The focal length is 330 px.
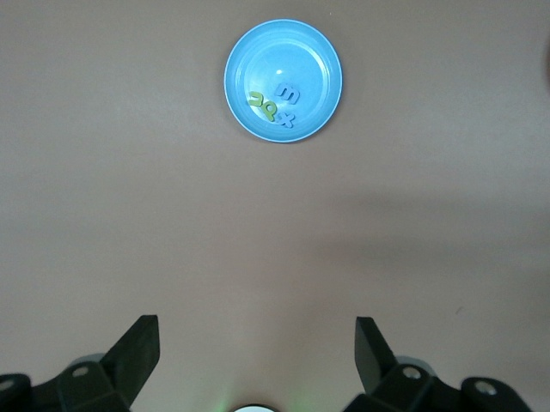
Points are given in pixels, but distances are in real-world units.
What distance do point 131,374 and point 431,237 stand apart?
23.92 inches

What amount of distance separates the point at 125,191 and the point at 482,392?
2.089 ft

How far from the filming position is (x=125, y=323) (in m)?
0.669

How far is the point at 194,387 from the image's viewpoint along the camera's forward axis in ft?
2.265

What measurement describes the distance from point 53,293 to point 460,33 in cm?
89.7

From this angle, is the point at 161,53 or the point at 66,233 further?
the point at 66,233

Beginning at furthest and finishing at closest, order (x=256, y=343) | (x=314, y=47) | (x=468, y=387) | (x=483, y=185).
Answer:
(x=256, y=343) → (x=483, y=185) → (x=314, y=47) → (x=468, y=387)

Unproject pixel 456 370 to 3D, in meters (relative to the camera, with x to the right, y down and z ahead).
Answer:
(0.362, 0.325, 0.667)

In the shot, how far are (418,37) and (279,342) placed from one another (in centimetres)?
61.7

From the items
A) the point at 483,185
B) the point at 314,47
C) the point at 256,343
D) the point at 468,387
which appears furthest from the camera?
the point at 256,343

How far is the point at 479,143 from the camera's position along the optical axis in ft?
1.941

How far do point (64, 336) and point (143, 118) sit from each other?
18.69 inches

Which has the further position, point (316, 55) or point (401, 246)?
point (401, 246)

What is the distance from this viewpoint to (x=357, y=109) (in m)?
0.587

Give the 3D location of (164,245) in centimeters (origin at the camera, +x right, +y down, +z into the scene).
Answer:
(-21.7, 7.0, 63.9)

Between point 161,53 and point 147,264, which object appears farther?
point 147,264

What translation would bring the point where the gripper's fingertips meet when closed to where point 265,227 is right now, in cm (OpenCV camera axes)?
(-1.3, -3.0, 46.3)

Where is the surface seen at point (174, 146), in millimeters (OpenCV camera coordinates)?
(-187, -115, 605)

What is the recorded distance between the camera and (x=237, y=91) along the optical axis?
57.5 centimetres

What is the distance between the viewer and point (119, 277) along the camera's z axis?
652 millimetres

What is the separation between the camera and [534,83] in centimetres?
57.1

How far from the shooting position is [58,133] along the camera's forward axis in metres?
0.605

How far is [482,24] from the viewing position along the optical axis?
0.556 metres

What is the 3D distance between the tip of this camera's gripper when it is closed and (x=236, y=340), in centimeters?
54.9

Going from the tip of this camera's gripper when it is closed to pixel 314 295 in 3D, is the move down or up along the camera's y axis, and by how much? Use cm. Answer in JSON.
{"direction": "down", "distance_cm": 10.5}

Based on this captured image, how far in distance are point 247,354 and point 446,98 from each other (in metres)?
0.613

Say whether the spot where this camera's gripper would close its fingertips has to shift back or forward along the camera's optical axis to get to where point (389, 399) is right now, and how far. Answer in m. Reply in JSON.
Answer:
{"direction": "back", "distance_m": 0.076}
